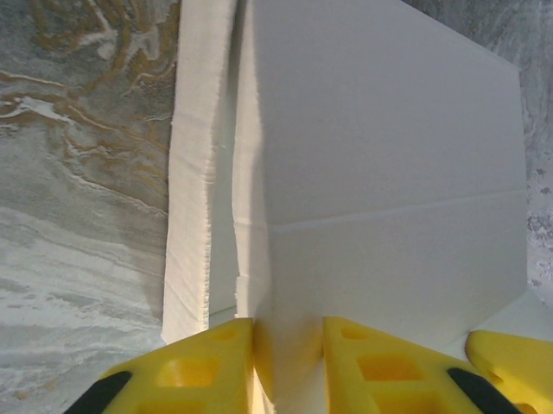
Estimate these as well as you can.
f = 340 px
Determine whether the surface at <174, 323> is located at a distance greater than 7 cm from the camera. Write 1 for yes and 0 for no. 1
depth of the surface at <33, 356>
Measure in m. 0.11 m from the camera.
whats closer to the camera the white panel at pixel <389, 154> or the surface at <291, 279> The nearer one is the surface at <291, 279>.
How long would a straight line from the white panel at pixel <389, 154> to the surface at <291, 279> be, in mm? I get 62 mm.
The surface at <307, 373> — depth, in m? It's roughly 0.09 m from the lens.
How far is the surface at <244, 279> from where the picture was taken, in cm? About 10 cm.
